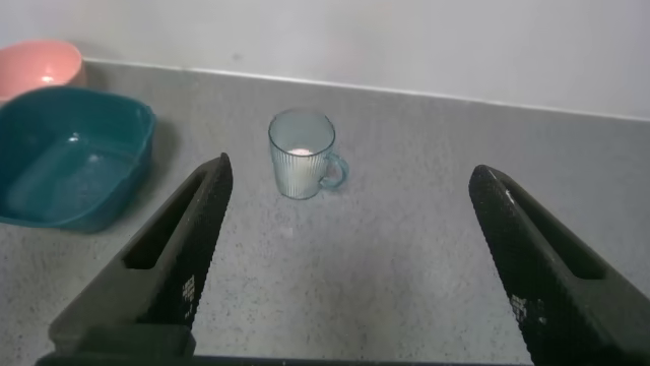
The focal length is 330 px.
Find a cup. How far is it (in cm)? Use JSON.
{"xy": [301, 128], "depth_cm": 48.2}
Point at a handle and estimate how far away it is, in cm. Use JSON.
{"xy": [330, 183], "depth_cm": 49.6}
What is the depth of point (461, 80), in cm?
62.7
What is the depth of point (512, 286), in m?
0.094
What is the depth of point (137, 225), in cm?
44.1
